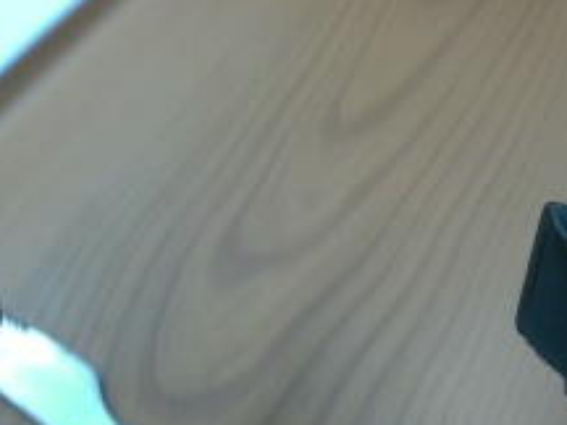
Out of point <295, 300> and point <555, 198>, the one further from the camera is point <555, 198>.
Out of point <416, 232> and point <30, 386>, the one further from the camera is point <416, 232>.
Out of point <224, 379> and point <124, 103>, the one further from the camera is point <124, 103>.
Relative to the camera, point <66, 334> sits at a depth of 17.7 centimetres.
From point <416, 232> to point <30, 386> it is 14.3 centimetres.
